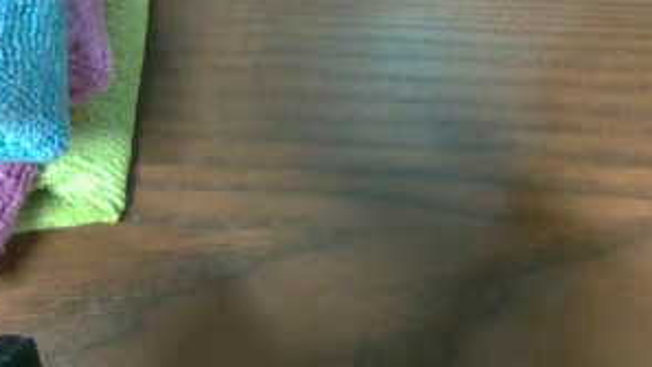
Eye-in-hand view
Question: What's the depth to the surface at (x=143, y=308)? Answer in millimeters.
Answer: 179 millimeters from the camera.

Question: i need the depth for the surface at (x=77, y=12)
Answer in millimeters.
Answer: 146 millimeters.

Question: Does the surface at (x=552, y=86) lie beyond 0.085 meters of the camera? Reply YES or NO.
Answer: YES

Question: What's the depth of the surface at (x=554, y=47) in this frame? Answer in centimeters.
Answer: 21.1 centimeters.

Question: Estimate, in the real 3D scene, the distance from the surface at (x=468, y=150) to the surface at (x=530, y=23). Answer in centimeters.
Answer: It comes to 4.9 centimeters.

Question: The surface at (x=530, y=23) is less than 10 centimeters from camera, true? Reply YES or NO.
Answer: NO

